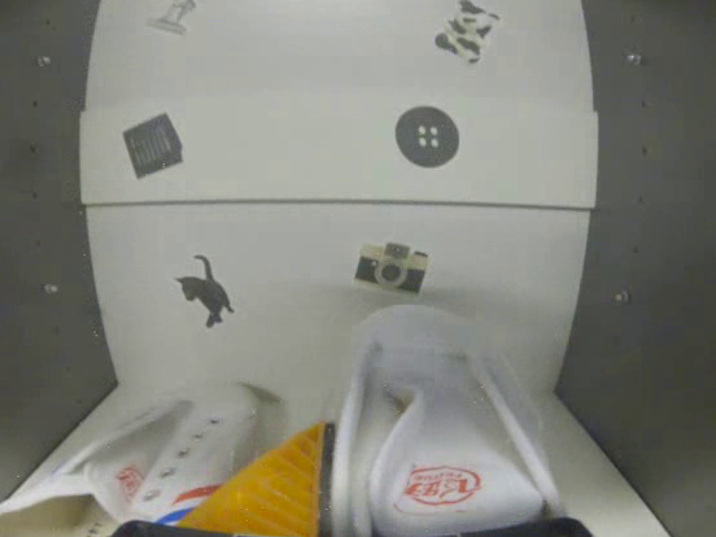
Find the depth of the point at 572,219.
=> 10.5 in
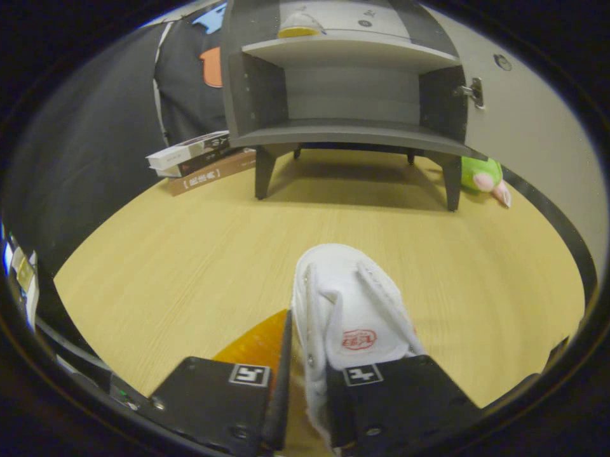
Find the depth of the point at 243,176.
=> 11.1 in
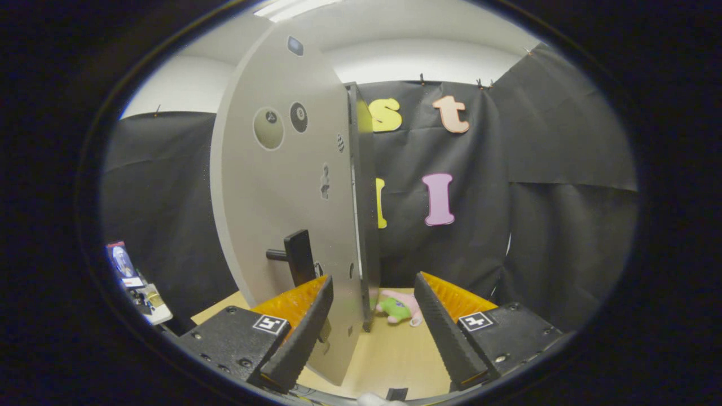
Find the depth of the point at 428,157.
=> 37.0 in
